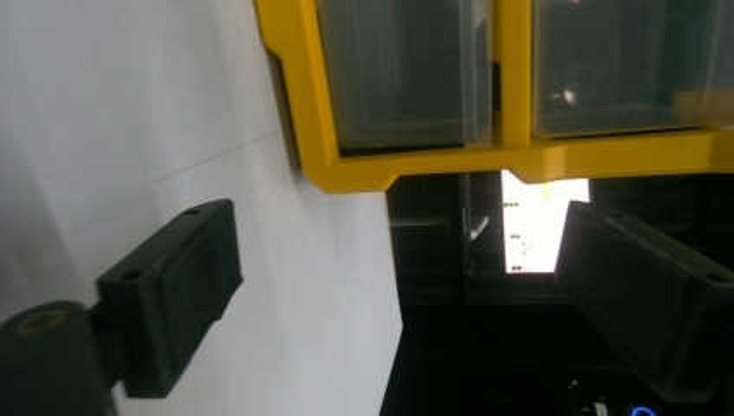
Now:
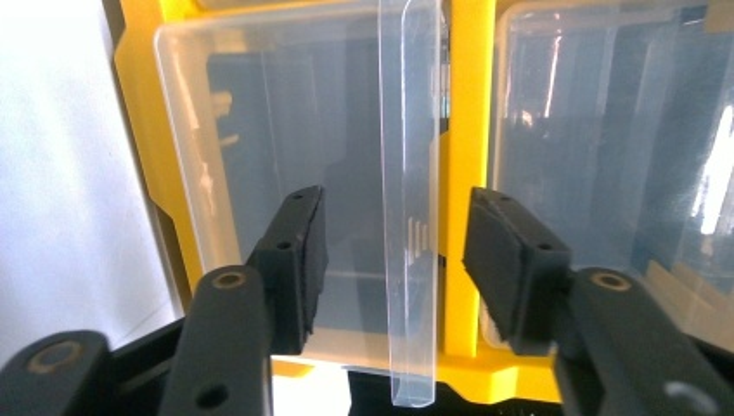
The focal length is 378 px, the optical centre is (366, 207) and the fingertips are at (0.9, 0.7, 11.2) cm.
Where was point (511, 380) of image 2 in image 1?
[560, 160]
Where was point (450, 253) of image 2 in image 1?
[504, 57]
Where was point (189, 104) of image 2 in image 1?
out of view
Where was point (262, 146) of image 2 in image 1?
out of view
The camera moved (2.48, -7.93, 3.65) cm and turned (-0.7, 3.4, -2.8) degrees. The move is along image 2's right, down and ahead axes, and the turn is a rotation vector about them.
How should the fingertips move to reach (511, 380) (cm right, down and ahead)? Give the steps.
Match in image 1: (560, 160)
Lens distortion: small
With the camera's turn undone = (560, 160) rotated by (0.7, -3.4, 2.8) degrees = (535, 165)
Disparity in y = 165 - 380 = -215 px
Pixels from centre = 165 - 207 = -42 px
Depth = (focal length * move down - pixels from centre * move ahead) / disparity = (378 * (-7.93) - (-42) * 3.65) / (-215) = (-2997.54 - (-153.3)) / (-215) = -2844.24 / (-215) = 13.2 cm
Right of the camera = (x - centre x) * depth / focal length = (511 - 366) * 13.2 / 378 = 5.1 cm
Down from the camera = (y - centre y) * depth / focal length = (380 - 207) * 13.2 / 378 = 6.0 cm
Offset = (right, down, depth) - fingertips = (5.1, 6.0, 13.2) - (0.9, 0.7, 11.2) = (4.2, 5.3, 2.0) cm
Is that point where the fingertips would close? no
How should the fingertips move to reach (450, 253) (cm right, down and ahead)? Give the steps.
Match in image 1: (504, 57)
Lens distortion: small
With the camera's turn undone = (504, 57) rotated by (0.7, -3.4, 2.8) degrees = (487, 61)
Disparity in y = 61 - 253 = -192 px
Pixels from centre = 61 - 207 = -146 px
Depth = (focal length * move down - pixels from centre * move ahead) / disparity = (378 * (-7.93) - (-146) * 3.65) / (-192) = (-2997.54 - (-532.9)) / (-192) = -2464.64 / (-192) = 12.8 cm
Right of the camera = (x - centre x) * depth / focal length = (450 - 366) * 12.8 / 378 = 2.8 cm
Down from the camera = (y - centre y) * depth / focal length = (253 - 207) * 12.8 / 378 = 1.6 cm
Offset = (right, down, depth) - fingertips = (2.8, 1.6, 12.8) - (0.9, 0.7, 11.2) = (1.9, 0.9, 1.6) cm
Is that point where the fingertips would close? maybe
